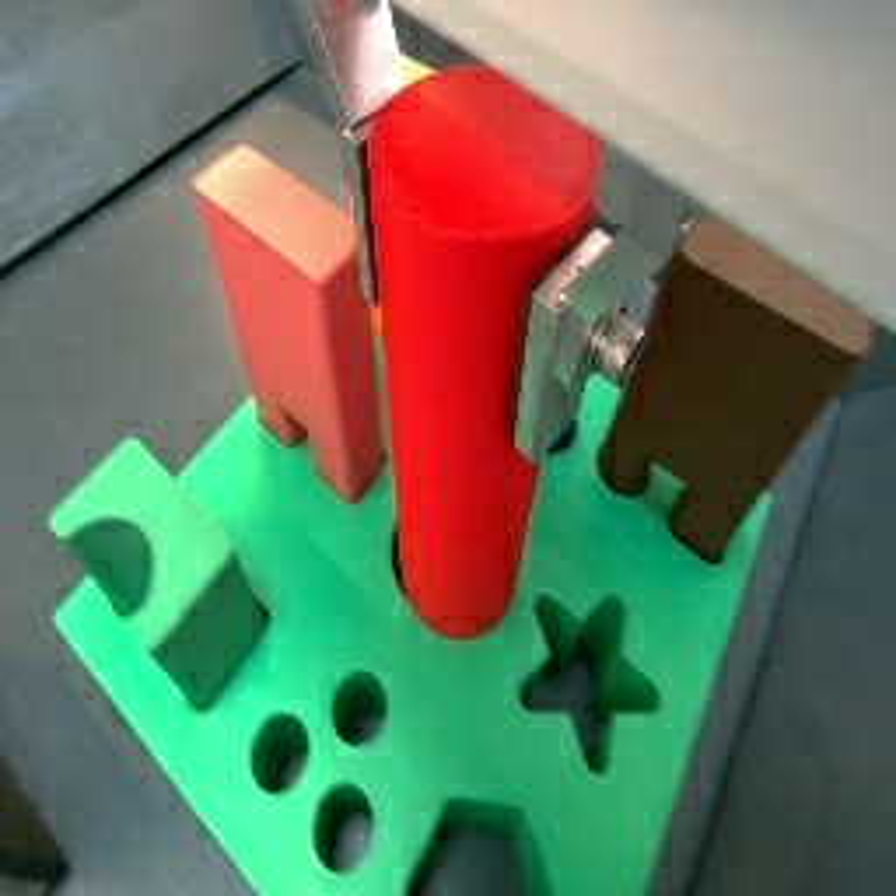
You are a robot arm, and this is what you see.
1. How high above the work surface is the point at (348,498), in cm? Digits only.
5.2
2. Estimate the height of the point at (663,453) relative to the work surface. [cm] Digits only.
8.1
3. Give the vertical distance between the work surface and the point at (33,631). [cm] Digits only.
0.0
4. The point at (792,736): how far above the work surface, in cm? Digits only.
2.2
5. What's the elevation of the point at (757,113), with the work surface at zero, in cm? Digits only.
23.3
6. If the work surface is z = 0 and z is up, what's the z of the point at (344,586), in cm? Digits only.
4.9
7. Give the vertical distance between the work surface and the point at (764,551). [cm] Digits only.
0.0
